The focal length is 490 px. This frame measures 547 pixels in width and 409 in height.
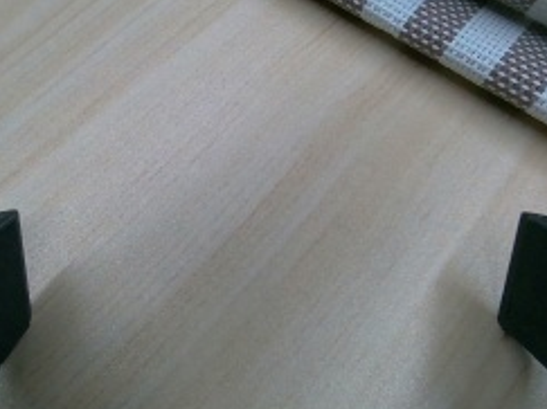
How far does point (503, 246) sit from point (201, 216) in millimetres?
66

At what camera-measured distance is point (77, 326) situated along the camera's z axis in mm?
94

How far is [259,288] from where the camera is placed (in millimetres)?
102

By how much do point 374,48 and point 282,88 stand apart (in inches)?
1.13

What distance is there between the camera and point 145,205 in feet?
0.351

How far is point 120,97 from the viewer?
11.9cm

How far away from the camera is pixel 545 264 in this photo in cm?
8.2

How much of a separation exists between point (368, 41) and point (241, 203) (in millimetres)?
59

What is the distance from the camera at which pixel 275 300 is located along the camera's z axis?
10.1 centimetres

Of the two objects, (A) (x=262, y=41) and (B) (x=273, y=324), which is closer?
(B) (x=273, y=324)

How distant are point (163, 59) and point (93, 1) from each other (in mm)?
30

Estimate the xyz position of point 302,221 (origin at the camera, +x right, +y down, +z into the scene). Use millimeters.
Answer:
(6, 4, 109)

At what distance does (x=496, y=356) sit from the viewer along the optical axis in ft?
0.331

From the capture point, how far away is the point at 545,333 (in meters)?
0.083

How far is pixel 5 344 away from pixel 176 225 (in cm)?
4.3

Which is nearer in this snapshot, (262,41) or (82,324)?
(82,324)

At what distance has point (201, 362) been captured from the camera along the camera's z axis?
9.4 cm

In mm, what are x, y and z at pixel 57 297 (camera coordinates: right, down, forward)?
(-44, 19, 96)

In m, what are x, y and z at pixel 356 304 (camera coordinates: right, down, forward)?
(0.017, 0.020, 0.102)

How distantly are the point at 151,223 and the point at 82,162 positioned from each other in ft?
0.076
